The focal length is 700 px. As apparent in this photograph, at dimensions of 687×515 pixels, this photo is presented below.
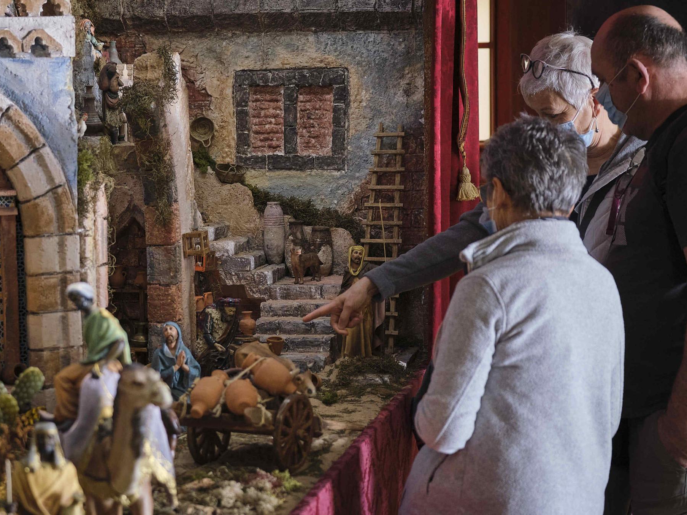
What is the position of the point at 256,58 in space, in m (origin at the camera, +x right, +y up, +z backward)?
(-0.83, 1.91, -6.73)

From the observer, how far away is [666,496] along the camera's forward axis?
2011 mm

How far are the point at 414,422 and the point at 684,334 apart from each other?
86 centimetres

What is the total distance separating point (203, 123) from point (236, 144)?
39 centimetres

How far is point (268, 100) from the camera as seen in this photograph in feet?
22.4

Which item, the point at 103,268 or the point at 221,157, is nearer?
the point at 103,268

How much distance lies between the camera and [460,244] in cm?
252

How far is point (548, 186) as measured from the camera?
1652 millimetres

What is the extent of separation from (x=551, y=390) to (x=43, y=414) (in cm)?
123

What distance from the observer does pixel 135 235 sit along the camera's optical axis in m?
6.95

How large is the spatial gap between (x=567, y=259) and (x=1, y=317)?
11.1ft

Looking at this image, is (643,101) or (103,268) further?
(103,268)

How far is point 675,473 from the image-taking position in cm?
198

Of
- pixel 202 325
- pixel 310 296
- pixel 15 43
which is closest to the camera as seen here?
pixel 15 43

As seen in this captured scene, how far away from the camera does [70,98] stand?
12.7 feet

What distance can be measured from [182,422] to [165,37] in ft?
17.3

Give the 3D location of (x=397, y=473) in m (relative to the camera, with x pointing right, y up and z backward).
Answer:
(0.25, -1.01, -3.27)

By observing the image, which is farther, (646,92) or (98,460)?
(646,92)

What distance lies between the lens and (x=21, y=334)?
4.07 meters

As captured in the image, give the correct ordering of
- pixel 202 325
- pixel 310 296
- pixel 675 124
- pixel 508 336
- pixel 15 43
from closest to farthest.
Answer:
pixel 508 336
pixel 675 124
pixel 15 43
pixel 202 325
pixel 310 296

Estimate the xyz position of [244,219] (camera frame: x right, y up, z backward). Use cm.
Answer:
(-98, 38, -697)

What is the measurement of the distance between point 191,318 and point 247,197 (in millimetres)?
1339

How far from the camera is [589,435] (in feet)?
5.53
